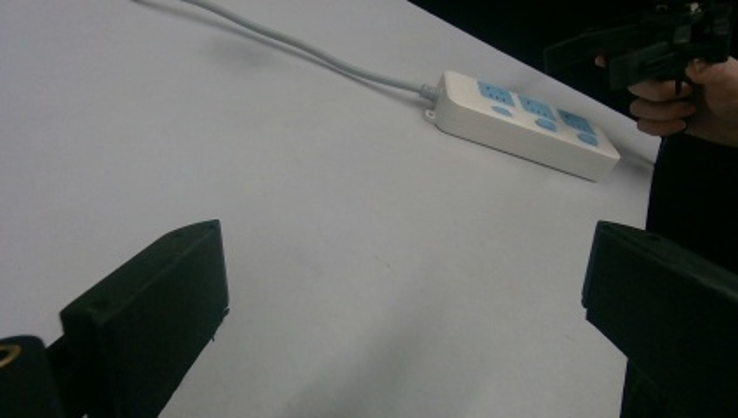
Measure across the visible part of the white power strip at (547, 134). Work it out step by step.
Real span ≈ 16.8 cm
Edges: (439, 98), (619, 158)
Apparent span = sqrt((619 - 439)^2 + (158 - 98)^2) = 190 px
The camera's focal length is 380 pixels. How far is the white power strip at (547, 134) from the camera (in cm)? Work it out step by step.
Distance from the camera = focal length * real span / apparent span = 380 * 16.8 / 190 = 33.6 cm
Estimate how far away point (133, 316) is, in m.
0.058
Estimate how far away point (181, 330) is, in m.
0.070
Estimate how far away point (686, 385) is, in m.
0.067
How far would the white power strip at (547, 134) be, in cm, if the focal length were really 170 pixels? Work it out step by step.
Distance from the camera = focal length * real span / apparent span = 170 * 16.8 / 190 = 15.0 cm
